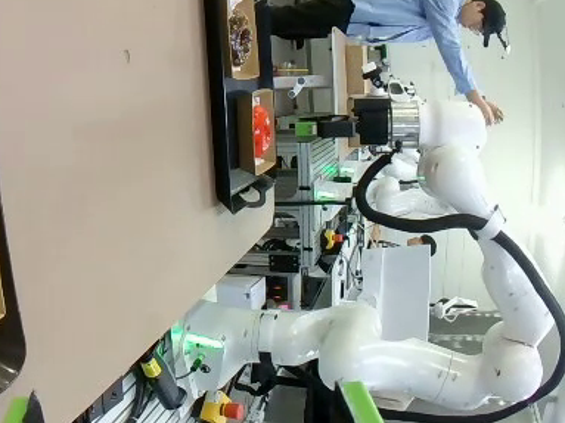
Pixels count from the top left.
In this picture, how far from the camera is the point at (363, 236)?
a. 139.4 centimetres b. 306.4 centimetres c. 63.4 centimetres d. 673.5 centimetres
b.
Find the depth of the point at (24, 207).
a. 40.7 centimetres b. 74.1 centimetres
a.
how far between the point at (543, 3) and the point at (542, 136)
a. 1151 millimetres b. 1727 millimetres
a.
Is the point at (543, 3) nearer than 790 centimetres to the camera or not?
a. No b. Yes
b.
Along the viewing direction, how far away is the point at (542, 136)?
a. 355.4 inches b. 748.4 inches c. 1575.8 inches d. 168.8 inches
d.
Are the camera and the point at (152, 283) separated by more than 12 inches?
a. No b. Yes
b.
